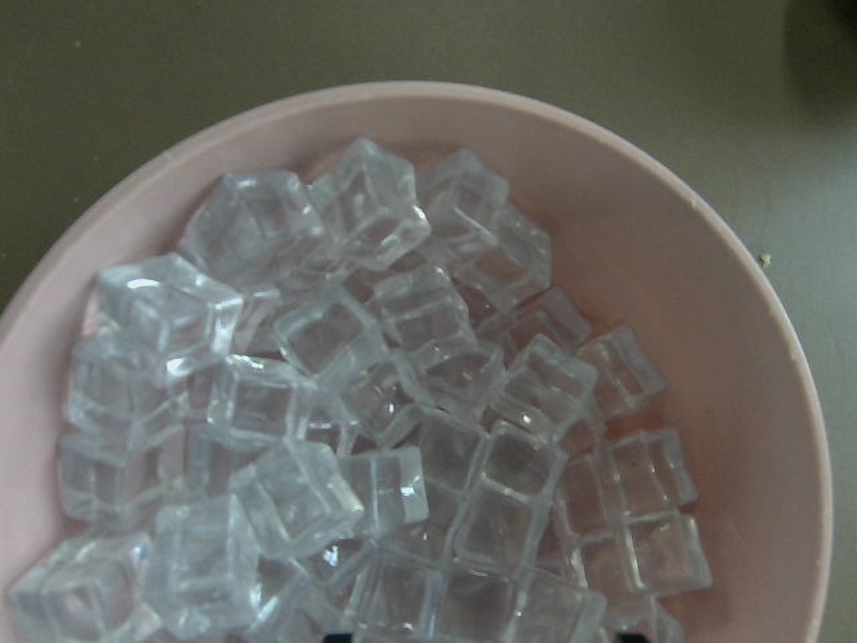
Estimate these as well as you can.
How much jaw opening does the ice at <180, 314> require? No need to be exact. Approximately 2 cm
